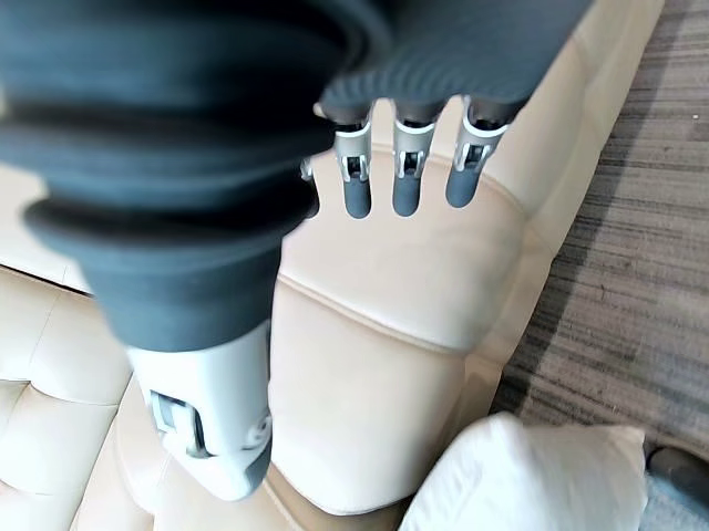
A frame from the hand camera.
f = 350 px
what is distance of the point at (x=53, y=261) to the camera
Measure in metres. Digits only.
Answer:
0.664
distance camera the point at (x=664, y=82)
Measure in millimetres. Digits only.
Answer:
562
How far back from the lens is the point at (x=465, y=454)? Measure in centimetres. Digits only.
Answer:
29.8
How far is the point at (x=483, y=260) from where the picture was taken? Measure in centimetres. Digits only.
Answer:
35.3
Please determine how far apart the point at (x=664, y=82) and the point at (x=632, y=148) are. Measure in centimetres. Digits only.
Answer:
11.9
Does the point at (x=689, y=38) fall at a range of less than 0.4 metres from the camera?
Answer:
no
